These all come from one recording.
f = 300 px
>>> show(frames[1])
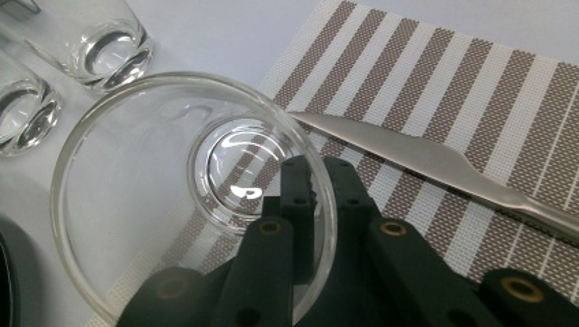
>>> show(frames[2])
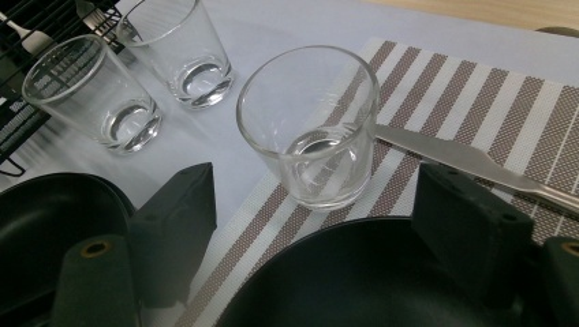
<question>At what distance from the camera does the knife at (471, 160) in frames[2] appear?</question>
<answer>19.5 cm</answer>
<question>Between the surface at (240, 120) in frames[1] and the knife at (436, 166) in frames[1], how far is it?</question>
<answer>10.6 cm</answer>
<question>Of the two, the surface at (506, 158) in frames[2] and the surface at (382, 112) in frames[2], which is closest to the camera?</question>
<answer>The surface at (506, 158) in frames[2]</answer>
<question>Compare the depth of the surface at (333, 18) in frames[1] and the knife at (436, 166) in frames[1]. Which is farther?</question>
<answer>The surface at (333, 18) in frames[1]</answer>
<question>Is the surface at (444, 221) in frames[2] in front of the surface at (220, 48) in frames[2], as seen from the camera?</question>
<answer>Yes</answer>
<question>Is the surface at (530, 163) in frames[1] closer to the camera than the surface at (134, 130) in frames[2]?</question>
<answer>Yes</answer>
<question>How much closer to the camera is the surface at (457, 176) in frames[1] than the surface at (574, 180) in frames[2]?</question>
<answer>2.7 cm</answer>
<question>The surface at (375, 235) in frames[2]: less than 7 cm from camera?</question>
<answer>No</answer>
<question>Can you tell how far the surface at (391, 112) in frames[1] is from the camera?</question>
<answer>17.2 cm</answer>
